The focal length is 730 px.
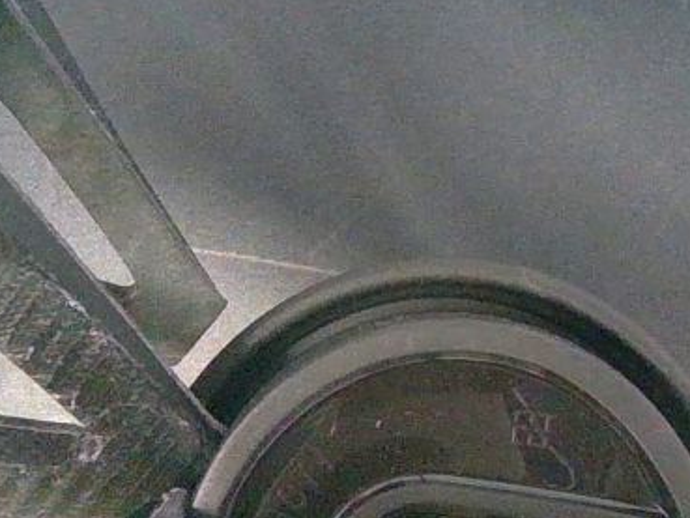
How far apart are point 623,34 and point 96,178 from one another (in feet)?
0.54

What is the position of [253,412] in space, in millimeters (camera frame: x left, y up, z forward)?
(12, -20, 95)

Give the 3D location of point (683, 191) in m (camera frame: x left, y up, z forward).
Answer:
(-0.101, 0.020, 0.210)

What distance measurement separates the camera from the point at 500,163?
21.6cm

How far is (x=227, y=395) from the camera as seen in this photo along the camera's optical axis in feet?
0.35

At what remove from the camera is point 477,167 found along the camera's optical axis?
216 mm

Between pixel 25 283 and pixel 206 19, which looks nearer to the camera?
pixel 25 283

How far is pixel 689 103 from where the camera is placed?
0.21 m

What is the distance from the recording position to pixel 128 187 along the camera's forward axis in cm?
12.5

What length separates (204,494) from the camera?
95 millimetres

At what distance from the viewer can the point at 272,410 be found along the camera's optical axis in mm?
95

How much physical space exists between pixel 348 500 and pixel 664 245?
15.4 centimetres

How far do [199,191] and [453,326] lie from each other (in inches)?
5.64

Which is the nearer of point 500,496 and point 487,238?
point 500,496

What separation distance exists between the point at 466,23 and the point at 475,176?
47 millimetres

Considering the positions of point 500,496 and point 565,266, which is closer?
point 500,496

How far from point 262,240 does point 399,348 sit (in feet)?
0.43

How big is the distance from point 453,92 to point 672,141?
68mm

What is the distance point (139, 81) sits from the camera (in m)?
0.23

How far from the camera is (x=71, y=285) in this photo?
3.27 inches

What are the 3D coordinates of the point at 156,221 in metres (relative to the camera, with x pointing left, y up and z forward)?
(0.031, 0.006, 0.128)
